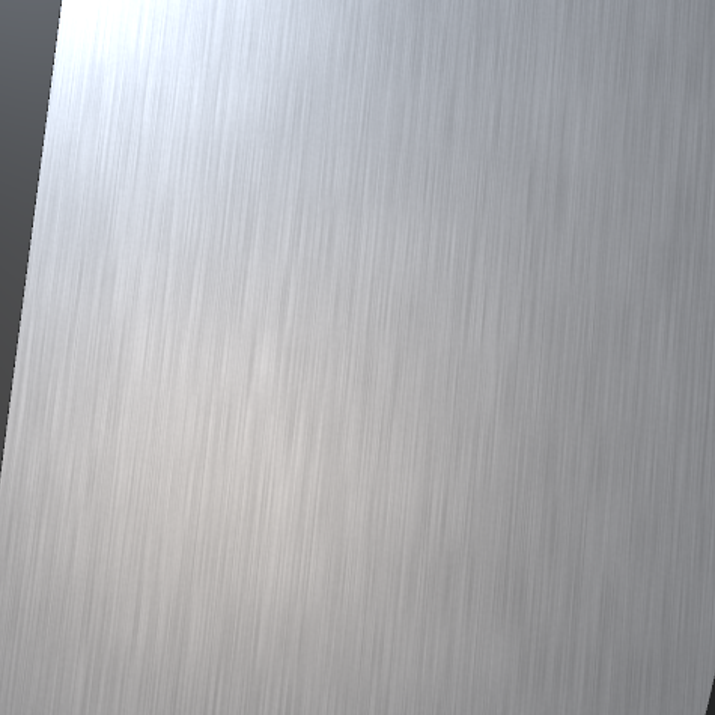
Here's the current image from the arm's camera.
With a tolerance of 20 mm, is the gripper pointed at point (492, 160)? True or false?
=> False
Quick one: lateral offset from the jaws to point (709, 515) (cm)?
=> right: 7.5
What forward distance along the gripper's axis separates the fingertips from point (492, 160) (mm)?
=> 107
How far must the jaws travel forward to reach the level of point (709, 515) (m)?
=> 0.074
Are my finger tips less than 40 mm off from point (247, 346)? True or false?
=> False
